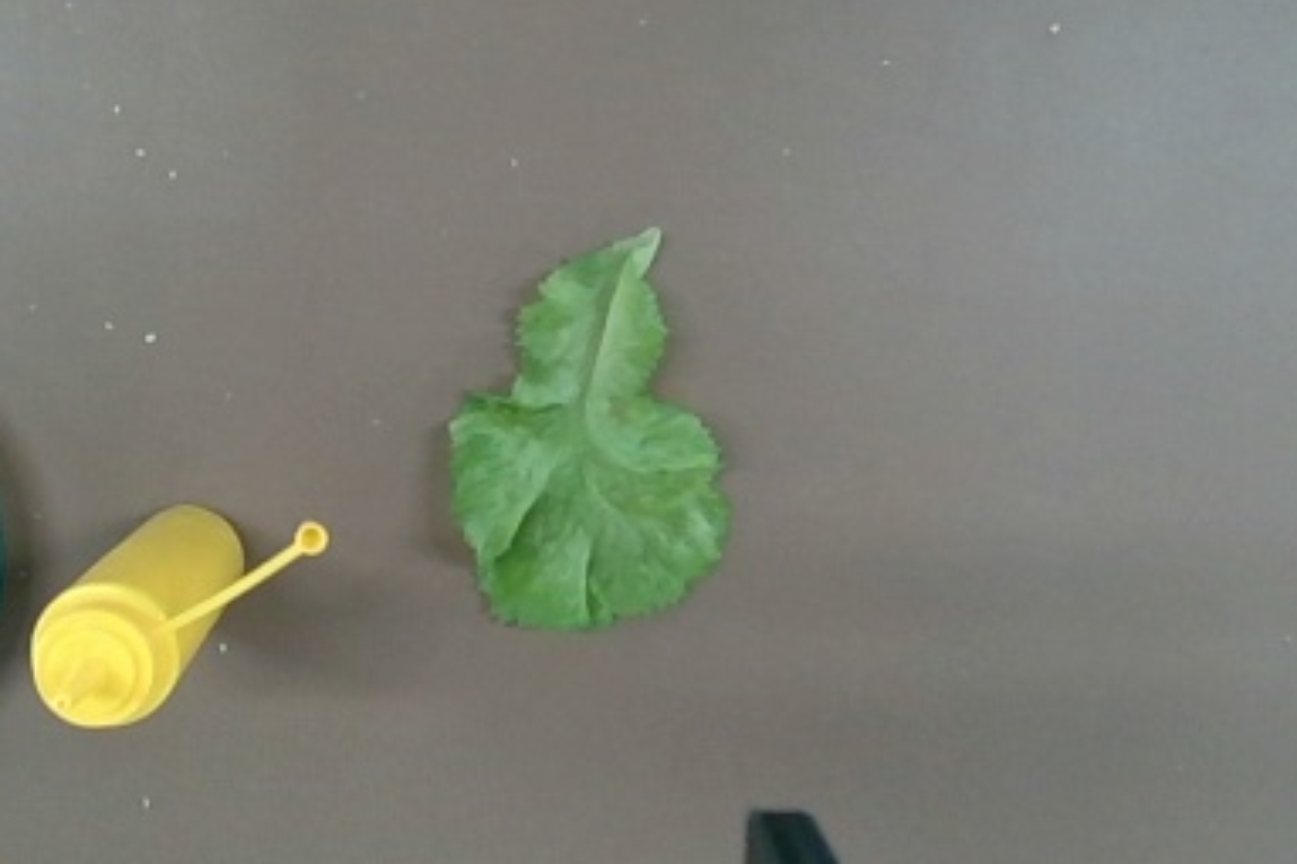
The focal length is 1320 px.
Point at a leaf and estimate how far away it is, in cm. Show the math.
Position in the image: (590, 503)
Edges: (536, 297), (623, 614)
Size in the image = sqrt((623 - 536)^2 + (614 - 297)^2) = 329 px
Physical size: about 13.6 cm
Depth = focal length * physical size / size in the image = 1320 * 13.6 / 329 = 54.6 cm
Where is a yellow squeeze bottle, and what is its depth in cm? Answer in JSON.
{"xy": [116, 638], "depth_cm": 40.3}
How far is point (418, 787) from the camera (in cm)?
56.1
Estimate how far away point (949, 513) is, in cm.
54.9
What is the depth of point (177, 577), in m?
0.452
